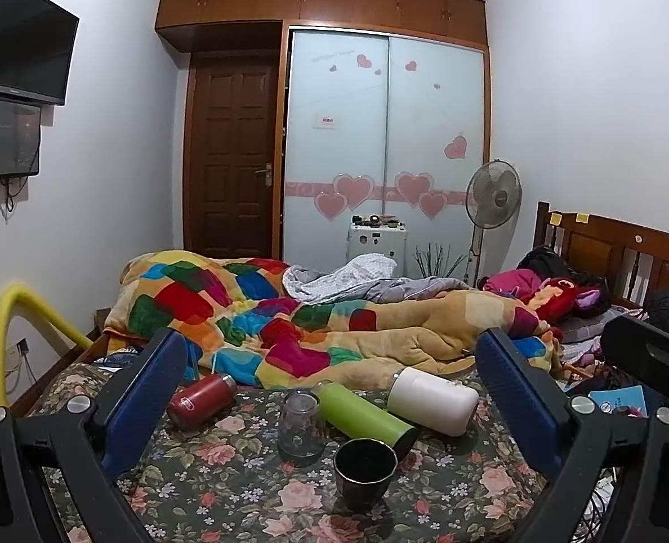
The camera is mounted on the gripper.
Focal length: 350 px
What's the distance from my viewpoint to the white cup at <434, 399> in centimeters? about 48 centimeters
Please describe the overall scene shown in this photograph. The photograph shows a bedroom with white walls, a brown door and a wardrobe with pale sliding doors. A colourful patchwork blanket lies in a heap behind a dark floral cloth, on which several drinking vessels are placed between the gripper's jaws. Screens are mounted on the left wall, and assorted fabric items are piled near a wooden headboard on the right.
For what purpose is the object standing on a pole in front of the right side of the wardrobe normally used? It is a fan, which is normally used to circulate air and cool a room.
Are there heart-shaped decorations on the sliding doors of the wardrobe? Yes, the sliding doors are decorated with pink hearts.
